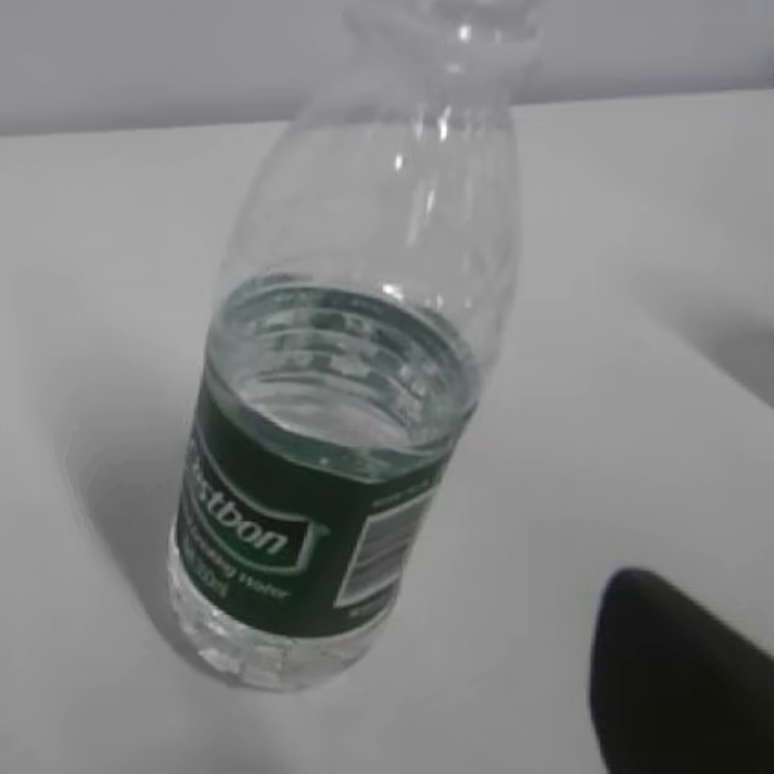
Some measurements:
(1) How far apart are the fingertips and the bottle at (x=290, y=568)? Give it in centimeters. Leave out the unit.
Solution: 6.6
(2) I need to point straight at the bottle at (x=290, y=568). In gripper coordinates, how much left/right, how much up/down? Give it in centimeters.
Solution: 0.1 left, then 3.3 down
